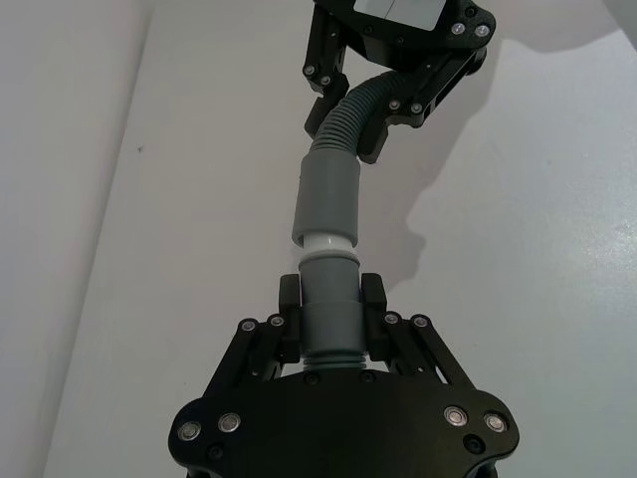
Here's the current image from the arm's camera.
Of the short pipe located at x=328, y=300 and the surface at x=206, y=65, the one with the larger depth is the surface at x=206, y=65.
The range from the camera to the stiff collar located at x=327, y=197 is 15.3 cm.
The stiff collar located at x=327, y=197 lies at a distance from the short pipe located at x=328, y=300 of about 4.0 cm.
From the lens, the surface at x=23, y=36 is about 37.6 cm away.
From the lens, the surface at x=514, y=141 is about 30.3 cm away.
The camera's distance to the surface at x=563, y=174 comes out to 27.6 cm.
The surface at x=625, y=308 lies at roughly 21.7 cm from the camera.
